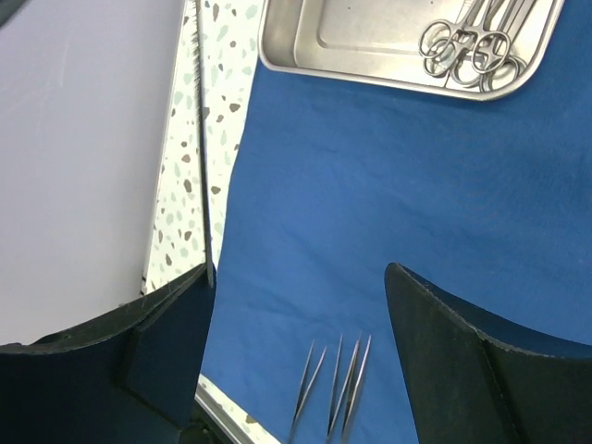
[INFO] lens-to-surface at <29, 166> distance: 0.467 metres
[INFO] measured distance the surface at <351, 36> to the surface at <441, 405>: 0.323 metres
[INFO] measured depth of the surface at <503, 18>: 0.249 metres
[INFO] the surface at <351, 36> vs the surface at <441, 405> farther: The surface at <351, 36>
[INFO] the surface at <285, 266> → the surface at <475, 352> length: 0.330 metres
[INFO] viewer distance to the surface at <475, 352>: 0.072 metres
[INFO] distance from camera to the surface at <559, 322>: 0.246 metres
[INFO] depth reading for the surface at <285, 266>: 0.397 metres
